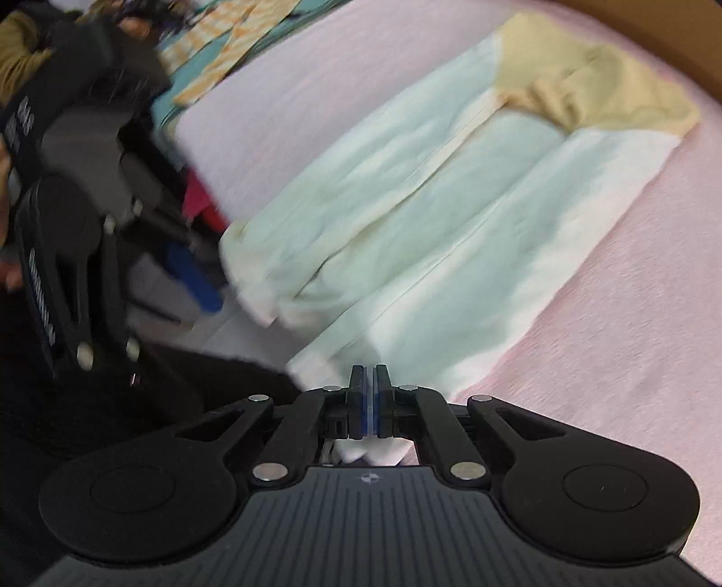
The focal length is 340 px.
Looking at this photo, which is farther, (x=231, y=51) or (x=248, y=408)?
(x=231, y=51)

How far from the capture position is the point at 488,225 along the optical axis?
0.210m

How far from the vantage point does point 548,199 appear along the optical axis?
8.11 inches

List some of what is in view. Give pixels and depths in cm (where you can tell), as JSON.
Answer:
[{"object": "trousers", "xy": [429, 226], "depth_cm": 22.8}, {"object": "folded orange-and-teal striped cloth", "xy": [217, 59]}]

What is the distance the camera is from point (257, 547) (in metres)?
0.040

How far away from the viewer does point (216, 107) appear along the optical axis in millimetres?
362

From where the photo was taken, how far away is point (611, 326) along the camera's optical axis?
183 mm

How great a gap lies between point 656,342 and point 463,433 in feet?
0.651

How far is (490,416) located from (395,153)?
229mm

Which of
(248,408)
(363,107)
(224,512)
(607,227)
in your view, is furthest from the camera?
(363,107)

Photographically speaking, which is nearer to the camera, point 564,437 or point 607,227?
point 564,437

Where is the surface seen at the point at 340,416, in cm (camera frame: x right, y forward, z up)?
(-0.9, 10.0, -3.5)

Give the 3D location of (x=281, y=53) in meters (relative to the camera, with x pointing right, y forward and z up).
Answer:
(-0.127, 0.377, 0.357)

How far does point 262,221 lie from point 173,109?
15.12 inches

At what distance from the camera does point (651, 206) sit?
195mm

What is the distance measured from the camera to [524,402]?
0.612ft

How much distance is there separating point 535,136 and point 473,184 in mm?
80

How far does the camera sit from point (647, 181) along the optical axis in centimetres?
19.1
